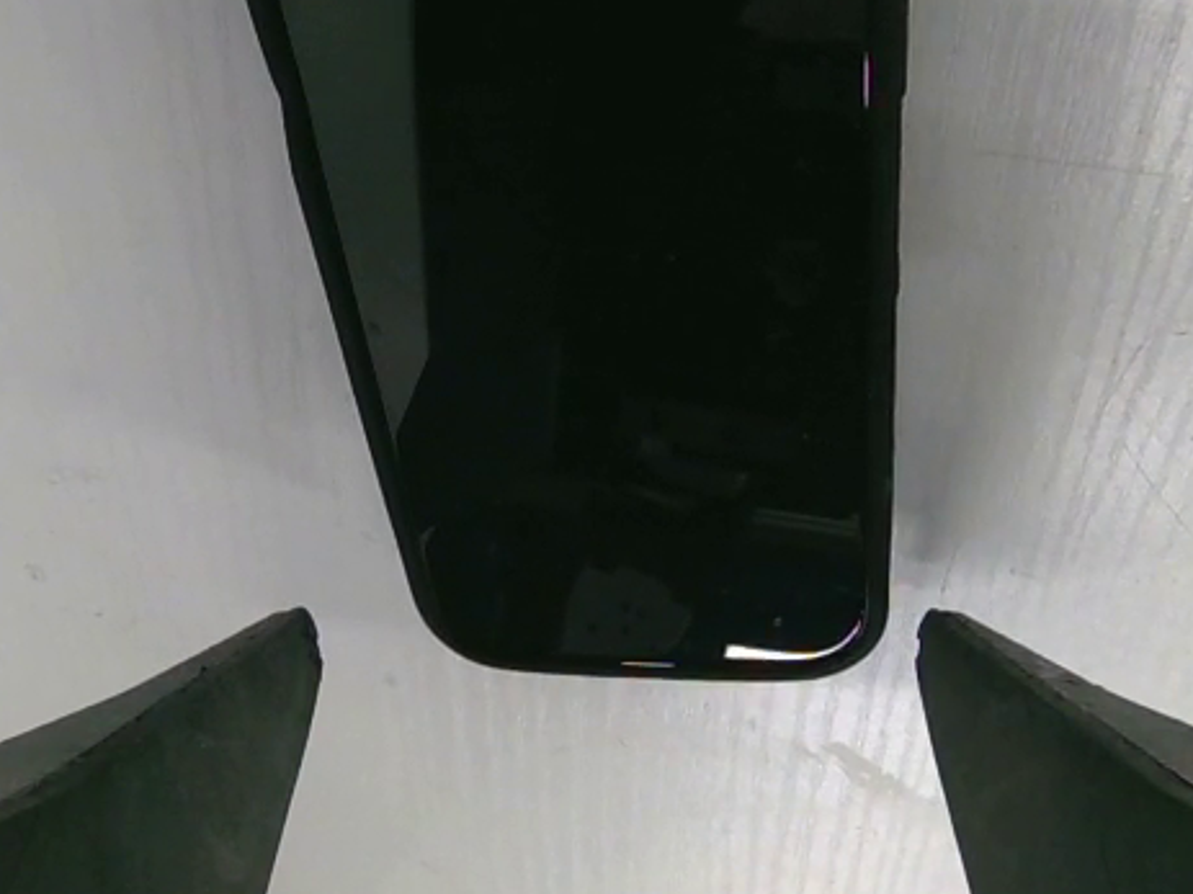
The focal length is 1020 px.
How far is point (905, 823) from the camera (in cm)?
18.4
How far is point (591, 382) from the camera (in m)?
0.138
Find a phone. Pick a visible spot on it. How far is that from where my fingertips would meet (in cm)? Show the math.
Where the fingertips would meet: pixel (615, 633), depth ≈ 14.9 cm
Phone: pixel (596, 114), depth ≈ 11.9 cm
Forward = object depth − fingertip depth = 11.9 − 14.9 = -3.0 cm
Right of the fingertips ≈ -0.2 cm
Down from the fingertips ≈ -6.4 cm
Distance = √(forward² + right² + down²) = √((-3.0)² + (-0.2)² + (-6.4)²) = 7.1 cm
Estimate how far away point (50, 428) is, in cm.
17.1
